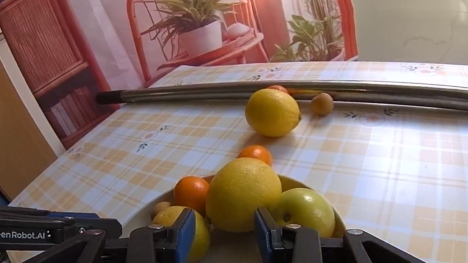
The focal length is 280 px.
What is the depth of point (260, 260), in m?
0.197
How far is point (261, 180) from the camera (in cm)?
20.2
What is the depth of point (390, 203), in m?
0.199
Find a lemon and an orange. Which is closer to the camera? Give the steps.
Lemon: pixel (246, 184), depth ~ 20.0 cm
Orange: pixel (189, 191), depth ~ 23.5 cm
Compare the depths: 20.0 < 23.5
Closer to the camera: lemon
